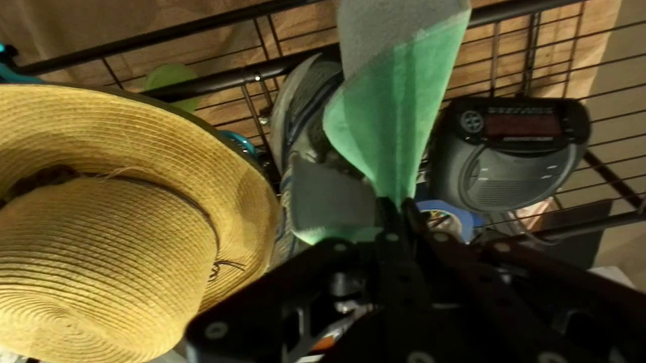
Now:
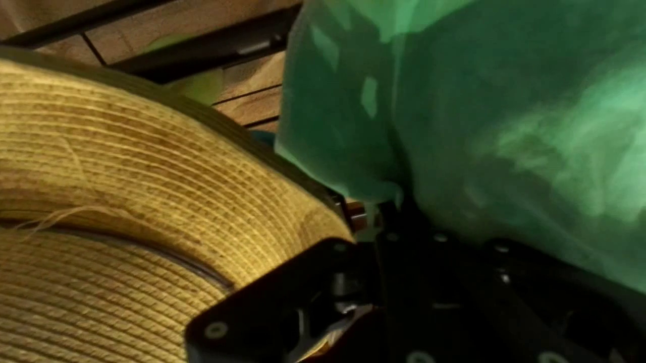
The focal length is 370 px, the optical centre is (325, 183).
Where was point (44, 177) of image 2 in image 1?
[109, 151]
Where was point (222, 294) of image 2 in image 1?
[203, 219]
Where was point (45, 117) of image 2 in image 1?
[114, 120]
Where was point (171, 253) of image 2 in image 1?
[177, 193]
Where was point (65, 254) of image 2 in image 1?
[123, 190]
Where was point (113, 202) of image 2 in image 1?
[146, 165]
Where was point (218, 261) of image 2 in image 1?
[201, 201]
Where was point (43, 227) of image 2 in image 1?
[110, 176]
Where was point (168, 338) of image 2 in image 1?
[175, 235]
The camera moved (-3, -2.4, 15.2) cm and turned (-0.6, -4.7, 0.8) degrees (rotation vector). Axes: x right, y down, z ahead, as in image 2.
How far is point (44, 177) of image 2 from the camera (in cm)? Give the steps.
Match in image 1: (109, 151)
Lens distortion: small
With the camera's turn undone = (109, 151) rotated by (0.6, 4.7, -0.8) degrees = (147, 151)
Parallax in x = 147 − 44 = 103 px
Pixels from centre = 147 − 325 = -178 px
Depth = (focal length × move right − pixels from centre × move ahead) / parallax = (370 × (-3) − (-178) × 15.2) / 103 = (-1110 − (-2705.6)) / 103 = 1595.6 / 103 = 15.5 cm
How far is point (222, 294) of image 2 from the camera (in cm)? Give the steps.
Match in image 1: (203, 219)
Lens distortion: small
With the camera's turn undone = (203, 219) rotated by (0.6, 4.7, -0.8) degrees = (236, 216)
Parallax in y = 216 − 294 = -78 px
Pixels from centre = 216 − 183 = 33 px
Depth = (focal length × move down − pixels from centre × move ahead) / parallax = (370 × (-2.4) − 33 × 15.2) / (-78) = (-888 − 501.6) / (-78) = -1389.6 / (-78) = 17.8 cm
